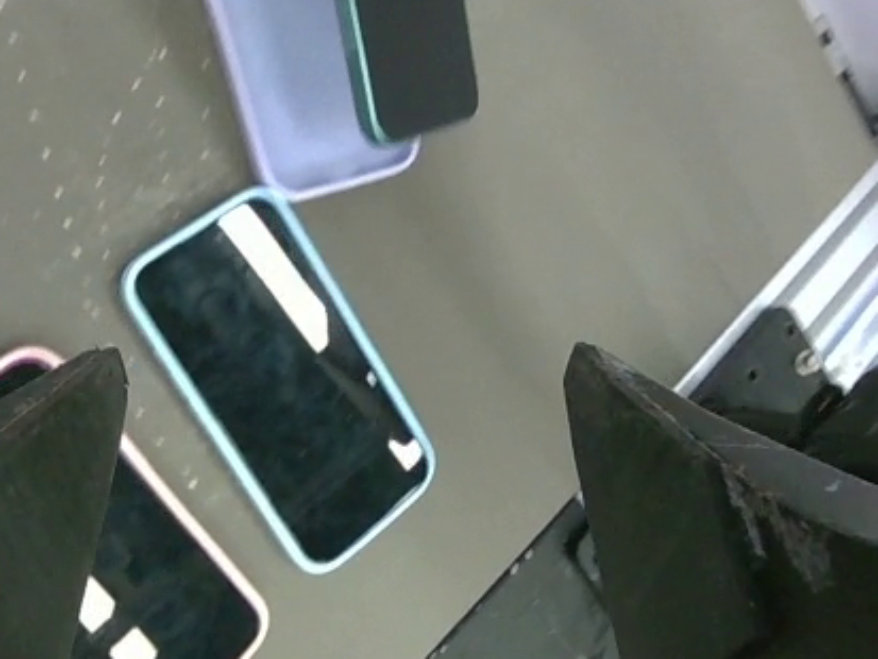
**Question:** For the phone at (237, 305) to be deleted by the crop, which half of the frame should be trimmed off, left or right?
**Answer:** left

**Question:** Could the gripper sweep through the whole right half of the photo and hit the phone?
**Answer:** no

